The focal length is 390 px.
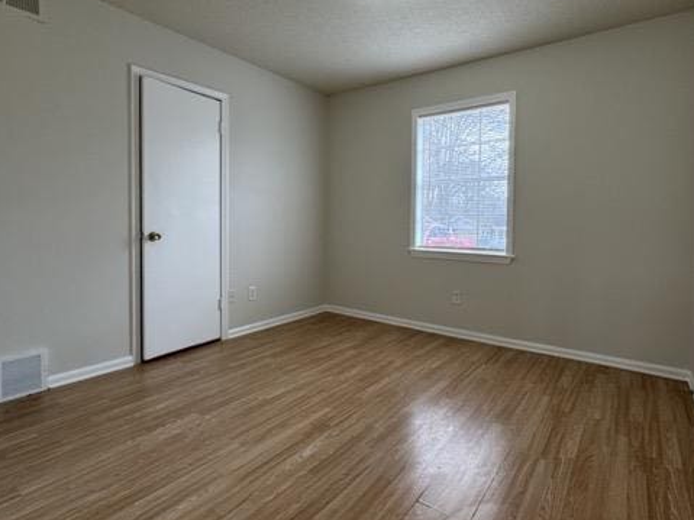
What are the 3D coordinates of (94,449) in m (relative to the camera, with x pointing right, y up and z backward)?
(-1.19, -0.90, -2.11)

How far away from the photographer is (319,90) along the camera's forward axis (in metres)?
4.49

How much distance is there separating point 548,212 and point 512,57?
140 centimetres

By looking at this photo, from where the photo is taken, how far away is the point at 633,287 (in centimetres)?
275

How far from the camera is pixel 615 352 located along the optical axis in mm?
2865

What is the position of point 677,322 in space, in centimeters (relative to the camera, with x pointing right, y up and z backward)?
(233, -44, -258)

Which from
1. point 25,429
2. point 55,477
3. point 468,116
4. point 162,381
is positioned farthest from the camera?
point 468,116

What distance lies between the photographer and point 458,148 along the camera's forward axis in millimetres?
3653

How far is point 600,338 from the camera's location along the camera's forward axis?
2.93 metres

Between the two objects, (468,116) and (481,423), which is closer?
(481,423)

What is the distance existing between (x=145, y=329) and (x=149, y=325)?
4 centimetres

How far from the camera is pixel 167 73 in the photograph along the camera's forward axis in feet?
10.5

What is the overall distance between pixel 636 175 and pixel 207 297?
360 centimetres

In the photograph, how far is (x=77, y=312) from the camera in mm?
2927

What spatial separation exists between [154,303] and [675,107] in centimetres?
410

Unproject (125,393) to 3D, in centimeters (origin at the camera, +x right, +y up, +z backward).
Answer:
(-138, -83, -274)

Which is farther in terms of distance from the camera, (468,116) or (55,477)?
(468,116)

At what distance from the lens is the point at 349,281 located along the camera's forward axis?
4618 millimetres

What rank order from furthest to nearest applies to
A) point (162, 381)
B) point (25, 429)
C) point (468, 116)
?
1. point (468, 116)
2. point (162, 381)
3. point (25, 429)

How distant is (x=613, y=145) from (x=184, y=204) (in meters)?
3.44

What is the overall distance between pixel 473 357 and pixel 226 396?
6.13 ft

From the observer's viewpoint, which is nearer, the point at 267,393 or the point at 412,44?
the point at 267,393

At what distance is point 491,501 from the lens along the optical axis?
1.60 meters
